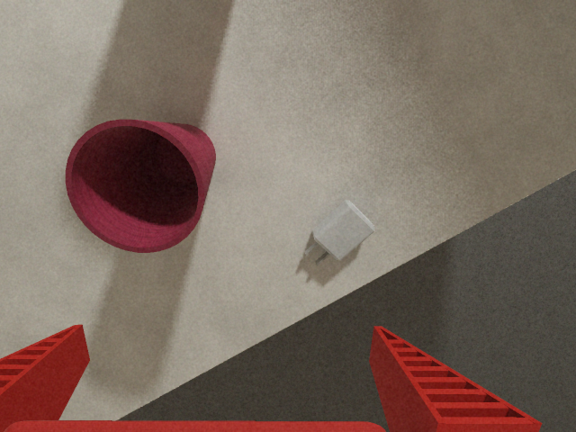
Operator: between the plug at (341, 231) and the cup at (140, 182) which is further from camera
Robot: the plug
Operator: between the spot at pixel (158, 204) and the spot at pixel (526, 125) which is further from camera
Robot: the spot at pixel (526, 125)
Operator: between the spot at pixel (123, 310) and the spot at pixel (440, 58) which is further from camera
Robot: the spot at pixel (123, 310)
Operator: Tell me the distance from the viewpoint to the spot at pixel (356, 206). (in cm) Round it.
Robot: about 27 cm
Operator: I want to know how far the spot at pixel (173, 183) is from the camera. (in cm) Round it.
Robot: about 25 cm
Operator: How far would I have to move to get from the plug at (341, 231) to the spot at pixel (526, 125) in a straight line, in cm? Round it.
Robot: about 16 cm
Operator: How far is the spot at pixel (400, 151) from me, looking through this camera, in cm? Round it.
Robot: about 26 cm
